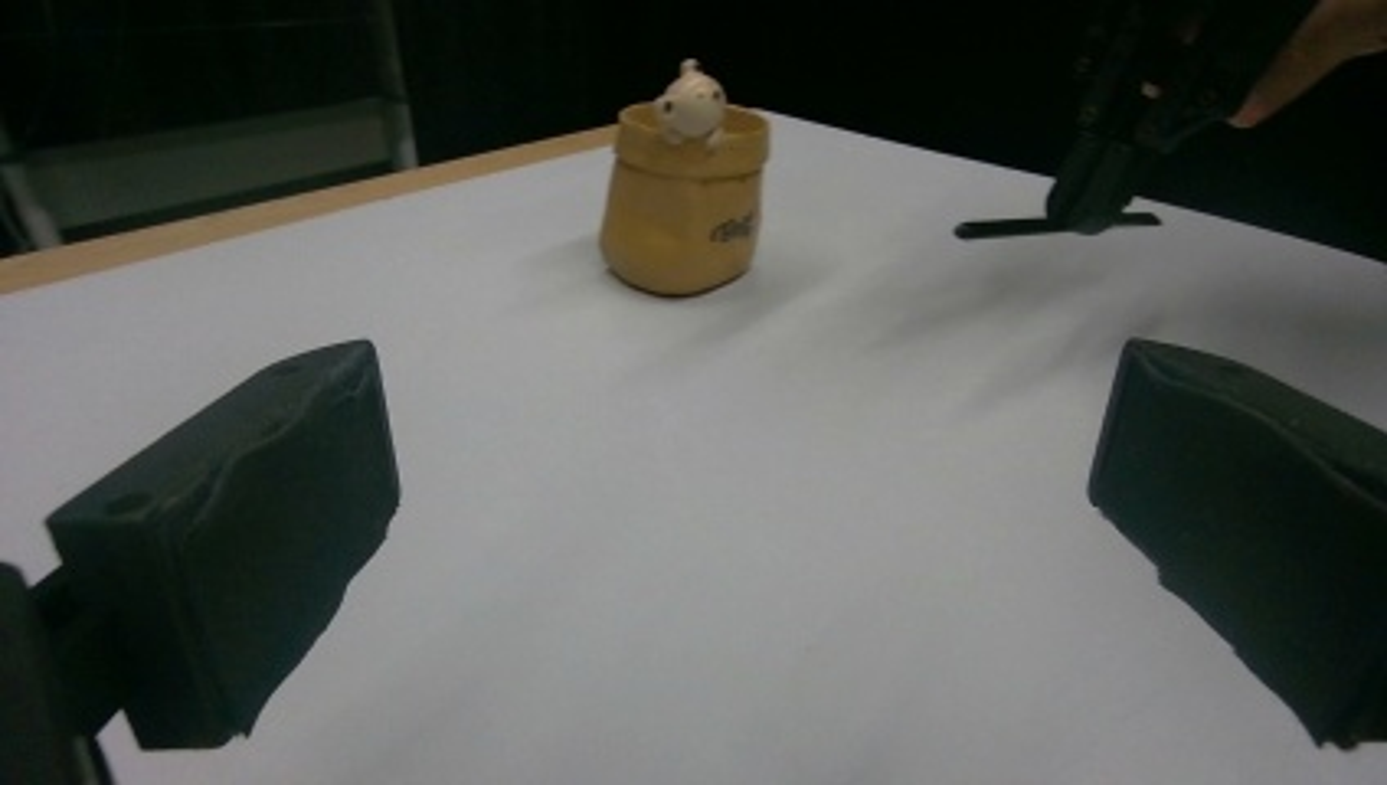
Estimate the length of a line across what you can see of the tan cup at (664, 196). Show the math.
Actual size ≈ 7.4 cm
Edge pixels: (611, 191), (761, 206)
Size in the image = √((761 − 611)² + (206 − 191)²) = 151 px
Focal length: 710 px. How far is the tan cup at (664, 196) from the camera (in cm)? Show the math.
Distance from the camera = focal length × actual size ÷ size in the image = 710 × 7.4 ÷ 151 = 34.8 cm
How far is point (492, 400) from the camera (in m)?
0.275
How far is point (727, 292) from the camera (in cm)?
36.9
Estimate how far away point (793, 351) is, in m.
0.321
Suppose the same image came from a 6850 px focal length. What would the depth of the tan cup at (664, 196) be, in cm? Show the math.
Distance from the camera = focal length × actual size ÷ size in the image = 6850 × 7.4 ÷ 151 = 335.7 cm
